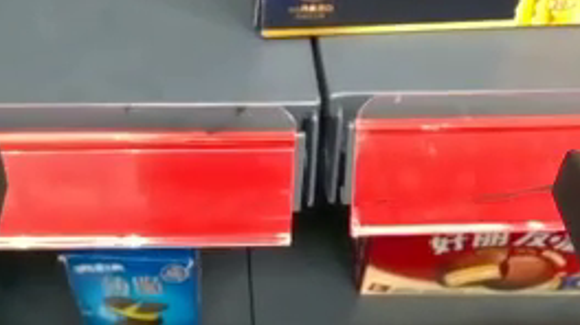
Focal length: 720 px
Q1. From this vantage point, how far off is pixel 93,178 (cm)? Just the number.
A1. 22.8

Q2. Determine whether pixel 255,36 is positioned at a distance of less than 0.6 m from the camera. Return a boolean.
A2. True

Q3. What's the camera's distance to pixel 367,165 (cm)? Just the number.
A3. 23.6

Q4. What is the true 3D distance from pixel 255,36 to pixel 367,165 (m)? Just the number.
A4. 0.063

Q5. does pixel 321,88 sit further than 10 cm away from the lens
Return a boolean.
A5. True

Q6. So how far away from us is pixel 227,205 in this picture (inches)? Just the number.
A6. 9.3

